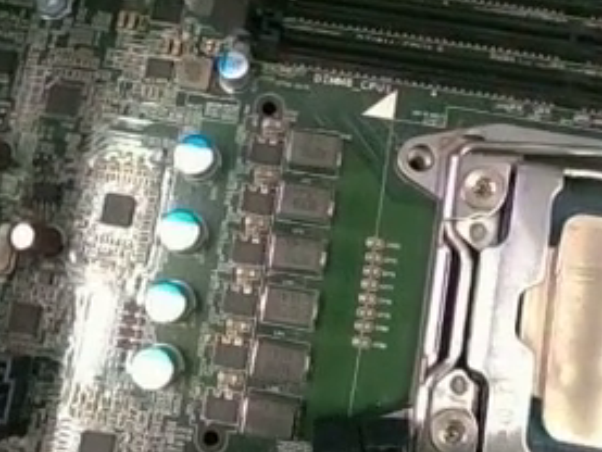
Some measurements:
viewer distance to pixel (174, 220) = 16.6 cm
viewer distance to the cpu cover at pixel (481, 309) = 16.7 cm
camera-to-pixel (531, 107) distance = 17.6 cm
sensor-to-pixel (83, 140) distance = 17.7 cm
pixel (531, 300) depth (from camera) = 16.6 cm
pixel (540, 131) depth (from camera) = 17.4 cm
